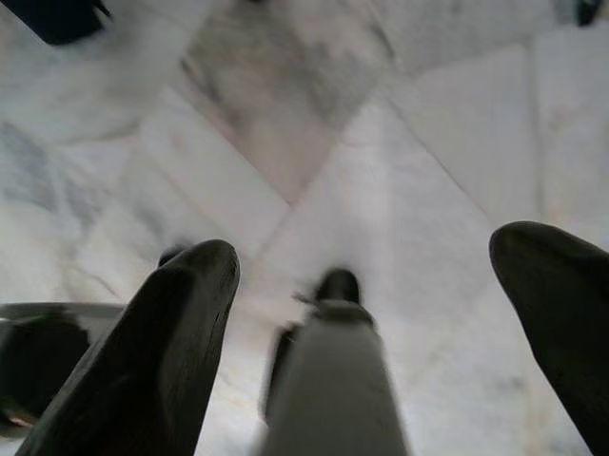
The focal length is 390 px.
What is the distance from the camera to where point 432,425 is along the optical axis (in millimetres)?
632

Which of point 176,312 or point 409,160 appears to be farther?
point 409,160

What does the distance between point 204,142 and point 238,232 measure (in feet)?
0.545

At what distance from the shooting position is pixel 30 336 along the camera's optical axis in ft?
0.988

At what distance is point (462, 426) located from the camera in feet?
2.053

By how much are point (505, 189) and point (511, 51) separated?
0.216 metres

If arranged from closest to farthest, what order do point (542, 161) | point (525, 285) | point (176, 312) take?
point (176, 312), point (525, 285), point (542, 161)

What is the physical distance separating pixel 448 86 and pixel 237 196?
0.388m

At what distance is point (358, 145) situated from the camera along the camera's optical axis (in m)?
0.631

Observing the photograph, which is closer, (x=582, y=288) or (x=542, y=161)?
(x=582, y=288)

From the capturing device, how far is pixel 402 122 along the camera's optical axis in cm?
62.1

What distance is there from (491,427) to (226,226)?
0.546m

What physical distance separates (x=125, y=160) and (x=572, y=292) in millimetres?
731

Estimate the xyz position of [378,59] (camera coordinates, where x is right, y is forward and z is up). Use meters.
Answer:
(0.119, 0.624, 0.266)

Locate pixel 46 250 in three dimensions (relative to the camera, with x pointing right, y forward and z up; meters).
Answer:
(-0.480, 0.707, -0.051)

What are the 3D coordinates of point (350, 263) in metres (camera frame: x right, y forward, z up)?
(0.075, 0.637, -0.068)

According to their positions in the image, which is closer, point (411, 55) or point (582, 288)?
point (582, 288)

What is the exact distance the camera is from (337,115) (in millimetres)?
634

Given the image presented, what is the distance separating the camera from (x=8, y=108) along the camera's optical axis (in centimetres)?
75.5

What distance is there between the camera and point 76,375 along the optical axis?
60mm

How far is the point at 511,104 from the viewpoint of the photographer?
602 millimetres

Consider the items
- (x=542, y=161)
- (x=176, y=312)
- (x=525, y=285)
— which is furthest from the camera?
(x=542, y=161)

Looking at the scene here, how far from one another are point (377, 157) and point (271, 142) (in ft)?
0.583
